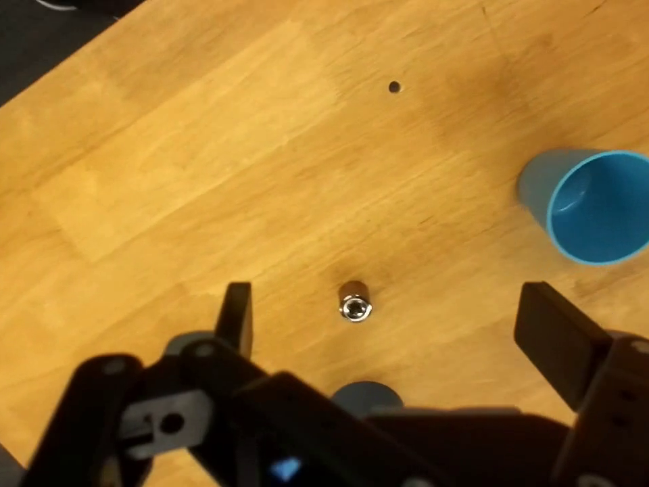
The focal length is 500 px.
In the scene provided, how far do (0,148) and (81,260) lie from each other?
0.379 feet

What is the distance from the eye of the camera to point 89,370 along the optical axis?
0.101 meters

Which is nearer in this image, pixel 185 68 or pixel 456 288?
pixel 185 68

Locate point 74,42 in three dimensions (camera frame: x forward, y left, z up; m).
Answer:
(1.060, 0.546, 0.438)

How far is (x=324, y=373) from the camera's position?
0.481 metres

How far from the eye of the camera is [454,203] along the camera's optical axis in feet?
1.389

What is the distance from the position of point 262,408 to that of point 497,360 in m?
0.431

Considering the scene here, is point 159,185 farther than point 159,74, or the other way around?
point 159,185

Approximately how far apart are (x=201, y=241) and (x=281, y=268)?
2.99 inches

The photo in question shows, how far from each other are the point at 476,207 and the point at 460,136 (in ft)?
0.202

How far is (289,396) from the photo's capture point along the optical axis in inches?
3.54

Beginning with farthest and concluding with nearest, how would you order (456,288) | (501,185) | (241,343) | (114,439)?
(456,288) → (501,185) → (241,343) → (114,439)

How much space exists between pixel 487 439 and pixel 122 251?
0.412 metres

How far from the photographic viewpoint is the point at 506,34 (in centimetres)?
37.9

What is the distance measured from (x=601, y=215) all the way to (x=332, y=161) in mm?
205

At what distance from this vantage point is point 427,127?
0.402 meters

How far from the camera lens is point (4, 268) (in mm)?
448

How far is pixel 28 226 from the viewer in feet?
1.425

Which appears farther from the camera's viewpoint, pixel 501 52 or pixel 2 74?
pixel 2 74

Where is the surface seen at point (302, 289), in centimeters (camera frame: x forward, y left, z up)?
(45.1, 2.0, -4.2)

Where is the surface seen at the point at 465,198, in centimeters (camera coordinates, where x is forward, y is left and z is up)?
(42.1, -11.7, 3.8)

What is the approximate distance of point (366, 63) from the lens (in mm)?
386

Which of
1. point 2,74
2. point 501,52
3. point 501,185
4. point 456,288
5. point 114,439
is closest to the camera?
point 114,439
